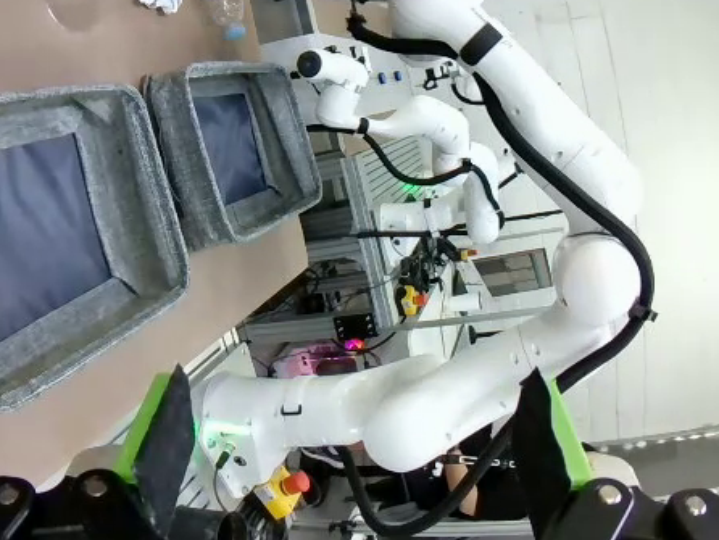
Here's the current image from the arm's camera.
The depth of the surface at x=692, y=411 is 2.82 m.
The distance from the camera to the surface at x=708, y=232 exceeds that to the surface at x=42, y=203 by 2.01 m.
A string stretched from the surface at x=652, y=68 to the surface at x=692, y=411 would measure 1.83 m.
Between the surface at x=289, y=353 and the surface at x=471, y=279, the distance is 0.89 m.
Seen from the camera, of the surface at x=618, y=289 and the surface at x=471, y=279 the further one is the surface at x=471, y=279.
In this image, the depth of the surface at x=652, y=68 is roughly 2.34 m.
From the viewpoint of this photo, the surface at x=289, y=353 is 2.66 m away.
